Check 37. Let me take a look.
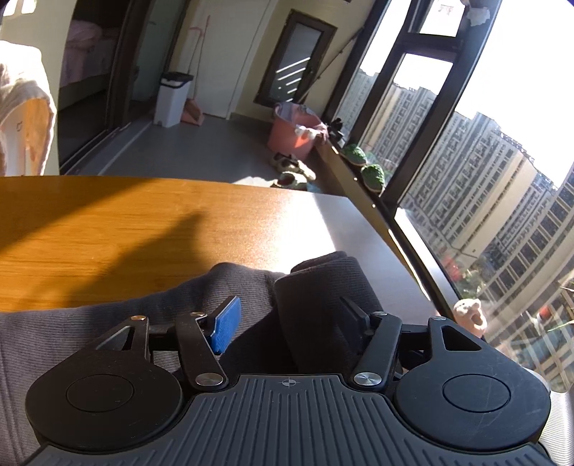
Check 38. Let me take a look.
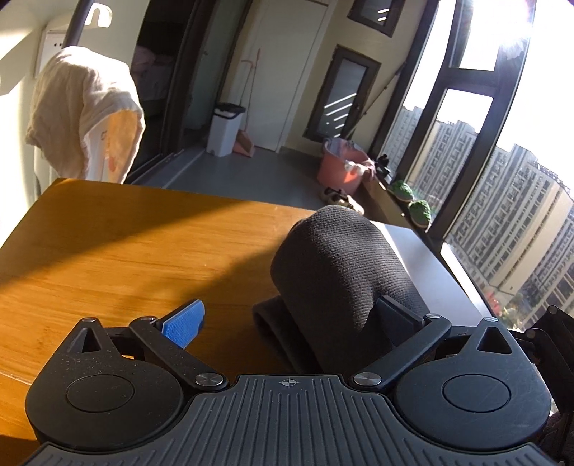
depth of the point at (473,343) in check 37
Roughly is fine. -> The camera is 68 millimeters from the point at (473,343) in check 37.
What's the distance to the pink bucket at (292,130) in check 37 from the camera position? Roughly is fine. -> 1801 millimeters, roughly.
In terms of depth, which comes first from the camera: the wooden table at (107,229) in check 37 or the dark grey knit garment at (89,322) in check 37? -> The dark grey knit garment, I think.
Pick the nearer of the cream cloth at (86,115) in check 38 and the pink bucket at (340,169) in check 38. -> Pretty sure it's the cream cloth.
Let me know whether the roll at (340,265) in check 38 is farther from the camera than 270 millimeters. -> No
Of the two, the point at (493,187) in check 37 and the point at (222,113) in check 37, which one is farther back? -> The point at (222,113) in check 37 is the more distant one.
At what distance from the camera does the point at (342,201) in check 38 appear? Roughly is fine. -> 1734 millimeters, roughly.
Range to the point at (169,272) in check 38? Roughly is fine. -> 214 millimeters or so.
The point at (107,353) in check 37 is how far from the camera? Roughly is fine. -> About 61 millimeters from the camera.
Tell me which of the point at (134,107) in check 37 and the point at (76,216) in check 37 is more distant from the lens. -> The farther one is the point at (134,107) in check 37.
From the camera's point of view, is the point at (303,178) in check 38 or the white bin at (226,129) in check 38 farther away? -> Looks like the point at (303,178) in check 38.
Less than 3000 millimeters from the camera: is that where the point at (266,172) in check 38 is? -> Yes
